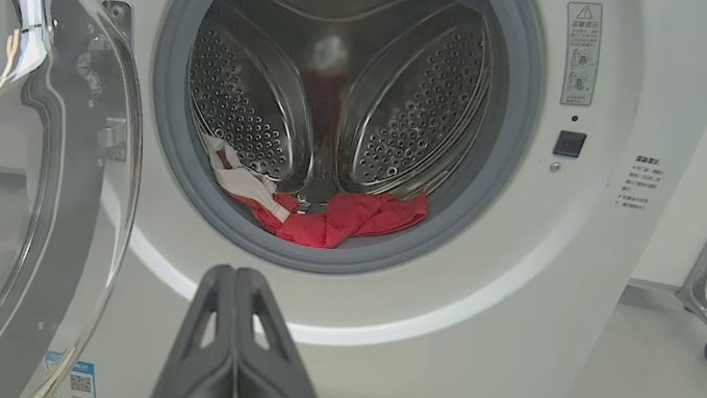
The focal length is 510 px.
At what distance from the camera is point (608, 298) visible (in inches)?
20.67

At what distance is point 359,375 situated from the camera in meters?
0.549

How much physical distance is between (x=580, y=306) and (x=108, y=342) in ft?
1.583

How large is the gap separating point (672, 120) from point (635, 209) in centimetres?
7.8

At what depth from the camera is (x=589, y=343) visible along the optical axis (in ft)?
1.791

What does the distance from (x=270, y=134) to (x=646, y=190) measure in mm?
340

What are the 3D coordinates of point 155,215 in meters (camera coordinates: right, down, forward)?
(-0.196, 0.016, 0.486)

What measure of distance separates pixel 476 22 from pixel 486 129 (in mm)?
90

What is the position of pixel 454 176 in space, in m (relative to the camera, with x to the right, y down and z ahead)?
(0.091, -0.019, 0.501)

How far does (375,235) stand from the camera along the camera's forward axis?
1.712 feet

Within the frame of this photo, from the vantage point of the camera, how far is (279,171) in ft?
1.788

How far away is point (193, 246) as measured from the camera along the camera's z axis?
50.2cm

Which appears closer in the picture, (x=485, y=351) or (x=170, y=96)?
(x=170, y=96)

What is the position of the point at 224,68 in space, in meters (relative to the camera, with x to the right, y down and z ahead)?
(-0.123, -0.126, 0.485)

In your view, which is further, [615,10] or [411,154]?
[411,154]

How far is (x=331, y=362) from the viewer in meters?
0.540

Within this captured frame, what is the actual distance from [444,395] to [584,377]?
21.14 inches

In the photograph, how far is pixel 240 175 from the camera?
0.530 meters

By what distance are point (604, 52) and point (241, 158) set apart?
1.083 feet

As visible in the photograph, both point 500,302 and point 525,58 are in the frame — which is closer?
point 525,58

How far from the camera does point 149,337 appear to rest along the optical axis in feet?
1.695
